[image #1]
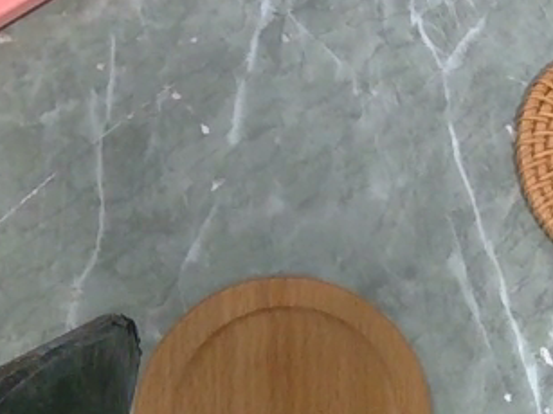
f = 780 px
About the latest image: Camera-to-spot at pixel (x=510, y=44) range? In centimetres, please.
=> 29.2 cm.
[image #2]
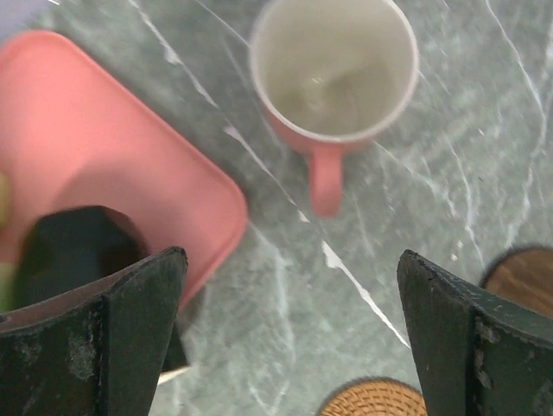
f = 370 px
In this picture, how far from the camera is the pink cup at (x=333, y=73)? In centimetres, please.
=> 27.7 cm.
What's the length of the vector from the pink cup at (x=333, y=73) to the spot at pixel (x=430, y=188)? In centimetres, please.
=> 11.3 cm.
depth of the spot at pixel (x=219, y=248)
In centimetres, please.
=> 27.7 cm.
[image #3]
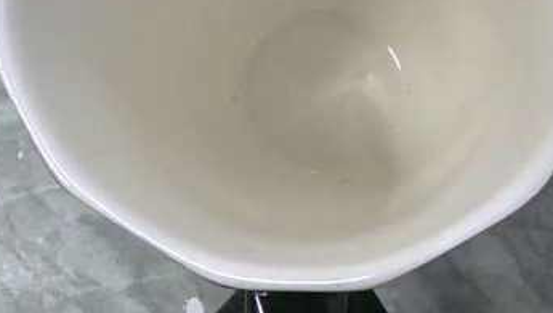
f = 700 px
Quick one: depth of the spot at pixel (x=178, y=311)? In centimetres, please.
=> 22.4 cm.
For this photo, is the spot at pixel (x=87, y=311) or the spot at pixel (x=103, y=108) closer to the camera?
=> The spot at pixel (x=103, y=108).
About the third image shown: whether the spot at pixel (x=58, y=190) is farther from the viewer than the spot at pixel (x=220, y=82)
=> Yep.
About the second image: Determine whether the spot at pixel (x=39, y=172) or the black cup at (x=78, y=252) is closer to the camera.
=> The black cup at (x=78, y=252).
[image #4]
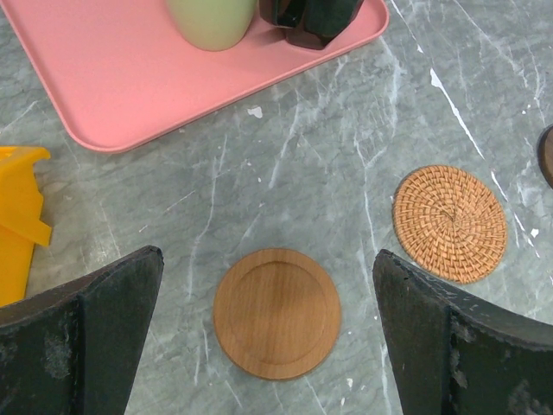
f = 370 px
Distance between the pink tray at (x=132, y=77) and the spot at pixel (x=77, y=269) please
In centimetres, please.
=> 16.0 cm.
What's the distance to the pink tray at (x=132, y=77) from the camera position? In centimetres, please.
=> 30.9 cm.
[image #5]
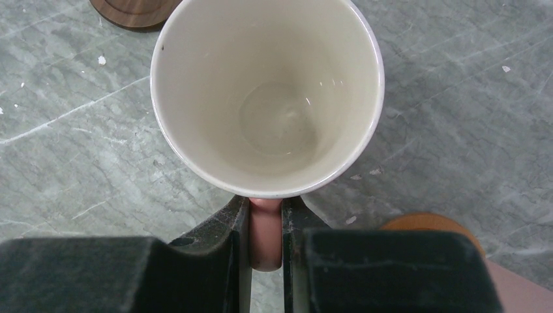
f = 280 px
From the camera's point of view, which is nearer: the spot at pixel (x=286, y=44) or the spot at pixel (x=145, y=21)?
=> The spot at pixel (x=286, y=44).
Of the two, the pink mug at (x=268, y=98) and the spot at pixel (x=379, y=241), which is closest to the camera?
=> The spot at pixel (x=379, y=241).
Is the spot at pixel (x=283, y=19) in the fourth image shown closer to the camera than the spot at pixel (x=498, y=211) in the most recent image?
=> Nope.
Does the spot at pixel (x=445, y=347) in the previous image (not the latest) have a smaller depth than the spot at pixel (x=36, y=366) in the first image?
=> Yep.
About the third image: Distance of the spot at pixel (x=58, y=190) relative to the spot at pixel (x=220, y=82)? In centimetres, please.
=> 10.5 cm.
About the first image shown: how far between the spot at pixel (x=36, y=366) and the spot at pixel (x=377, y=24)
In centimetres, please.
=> 21.0 cm.
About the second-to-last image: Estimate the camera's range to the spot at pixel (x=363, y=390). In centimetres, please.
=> 25.7 cm.
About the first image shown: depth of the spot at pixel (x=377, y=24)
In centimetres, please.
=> 29.2 cm.
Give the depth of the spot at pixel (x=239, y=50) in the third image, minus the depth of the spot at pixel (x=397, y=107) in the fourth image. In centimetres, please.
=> -18.5 cm.
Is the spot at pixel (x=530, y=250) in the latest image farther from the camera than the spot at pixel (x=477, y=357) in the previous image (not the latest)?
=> Yep.
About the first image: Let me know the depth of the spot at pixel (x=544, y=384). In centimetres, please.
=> 25.0 cm.
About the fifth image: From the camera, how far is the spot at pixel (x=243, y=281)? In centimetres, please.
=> 9.3 cm.
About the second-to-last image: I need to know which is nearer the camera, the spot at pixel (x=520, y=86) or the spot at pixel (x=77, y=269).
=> The spot at pixel (x=77, y=269).
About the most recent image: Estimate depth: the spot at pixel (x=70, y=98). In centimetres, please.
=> 22.1 cm.
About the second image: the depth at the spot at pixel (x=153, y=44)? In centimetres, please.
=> 29.1 cm.
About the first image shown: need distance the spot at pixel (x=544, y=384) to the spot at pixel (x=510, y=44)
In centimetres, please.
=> 12.9 cm.
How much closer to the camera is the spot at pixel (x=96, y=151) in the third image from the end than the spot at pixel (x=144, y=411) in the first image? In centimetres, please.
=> 13.2 cm.
